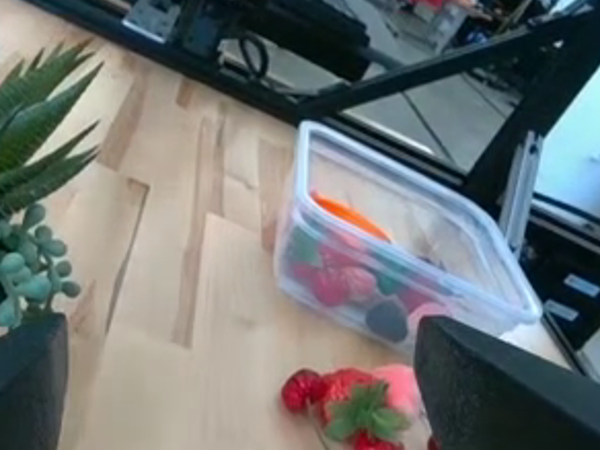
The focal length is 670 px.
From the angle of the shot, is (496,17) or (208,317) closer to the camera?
(208,317)

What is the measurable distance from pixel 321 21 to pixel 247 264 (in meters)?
0.48

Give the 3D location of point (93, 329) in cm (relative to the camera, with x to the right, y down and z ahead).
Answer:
(-9.7, 4.9, 30.2)

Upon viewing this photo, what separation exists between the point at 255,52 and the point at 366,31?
198 millimetres

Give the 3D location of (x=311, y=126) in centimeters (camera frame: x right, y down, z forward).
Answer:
(0.6, -7.1, 48.6)

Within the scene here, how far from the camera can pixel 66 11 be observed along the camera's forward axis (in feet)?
2.06

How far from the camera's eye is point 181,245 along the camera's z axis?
40.0 cm

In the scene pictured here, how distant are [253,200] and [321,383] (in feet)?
0.64

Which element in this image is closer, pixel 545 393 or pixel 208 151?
pixel 545 393

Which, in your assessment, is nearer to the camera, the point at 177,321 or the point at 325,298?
the point at 177,321

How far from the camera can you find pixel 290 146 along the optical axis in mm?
642

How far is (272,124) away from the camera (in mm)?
665

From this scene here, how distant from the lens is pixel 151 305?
339 millimetres

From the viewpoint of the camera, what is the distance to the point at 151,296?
344 mm

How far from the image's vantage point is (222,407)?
308mm

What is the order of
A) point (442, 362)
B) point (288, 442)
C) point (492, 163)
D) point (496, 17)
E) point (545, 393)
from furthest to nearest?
1. point (496, 17)
2. point (492, 163)
3. point (288, 442)
4. point (442, 362)
5. point (545, 393)

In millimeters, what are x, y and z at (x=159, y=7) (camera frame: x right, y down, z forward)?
(-149, -230, 687)

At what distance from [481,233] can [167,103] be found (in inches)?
10.93

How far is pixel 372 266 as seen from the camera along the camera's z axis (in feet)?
1.32

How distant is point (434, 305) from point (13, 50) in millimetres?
370

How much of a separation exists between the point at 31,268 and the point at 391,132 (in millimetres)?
623

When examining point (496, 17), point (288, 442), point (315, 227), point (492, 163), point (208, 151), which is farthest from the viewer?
point (496, 17)

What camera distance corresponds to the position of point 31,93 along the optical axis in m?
0.21
